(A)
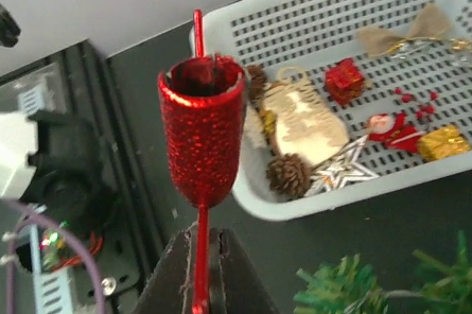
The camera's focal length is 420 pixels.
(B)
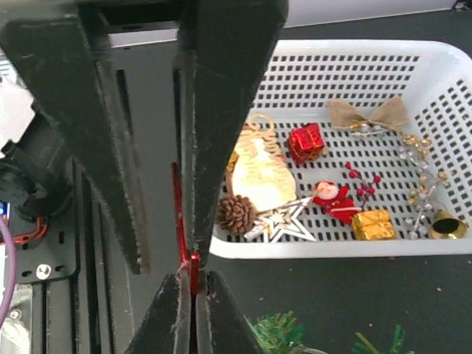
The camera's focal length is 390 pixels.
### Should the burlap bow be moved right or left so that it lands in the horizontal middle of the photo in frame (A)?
Left.

